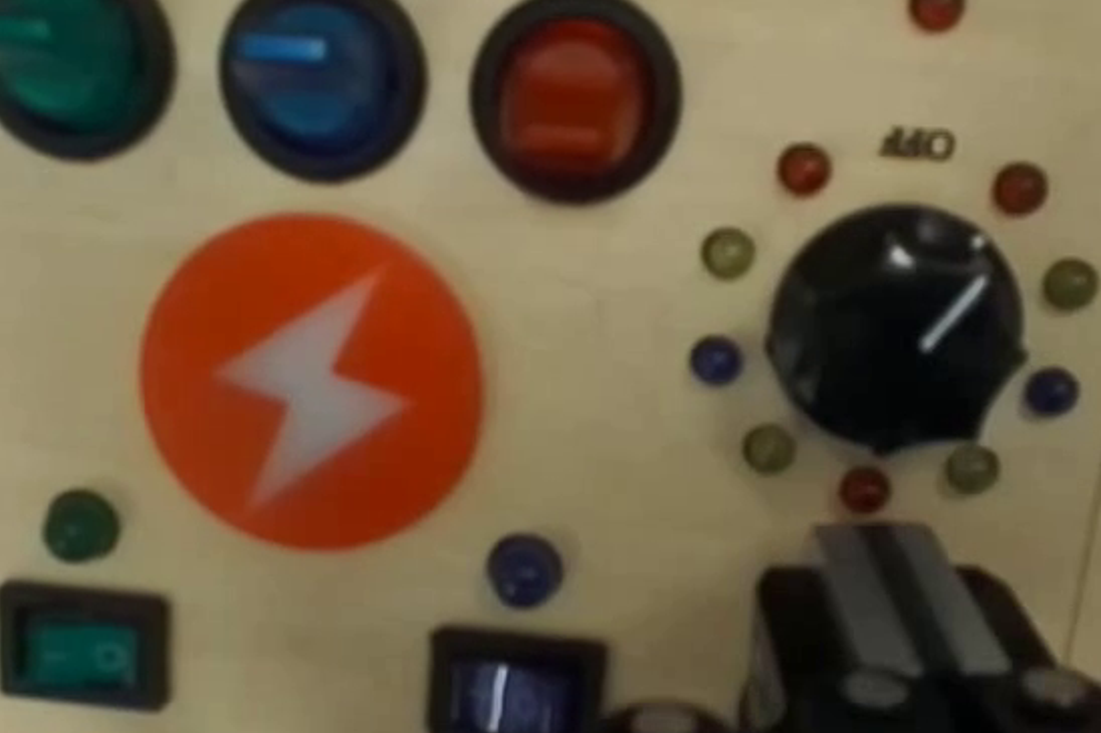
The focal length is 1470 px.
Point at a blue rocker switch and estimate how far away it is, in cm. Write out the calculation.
Location: (515, 697)
Opposite edges: (427, 682), (601, 701)
Size in the image = sqrt((601 - 427)^2 + (701 - 682)^2) = 175 px
Physical size ≈ 2.1 cm
Distance from the camera = focal length * physical size / size in the image = 1470 * 2.1 / 175 = 17.6 cm
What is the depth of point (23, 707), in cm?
18.5
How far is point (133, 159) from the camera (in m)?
0.16
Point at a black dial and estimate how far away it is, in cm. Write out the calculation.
Location: (897, 326)
Opposite edges: (829, 433), (966, 221)
Size in the image = sqrt((966 - 829)^2 + (433 - 221)^2) = 252 px
Physical size ≈ 2.6 cm
Distance from the camera = focal length * physical size / size in the image = 1470 * 2.6 / 252 = 15.2 cm
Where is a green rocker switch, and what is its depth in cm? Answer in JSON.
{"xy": [83, 645], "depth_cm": 18.0}
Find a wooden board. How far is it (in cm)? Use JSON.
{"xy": [615, 340], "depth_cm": 16.4}
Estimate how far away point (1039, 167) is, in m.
0.16
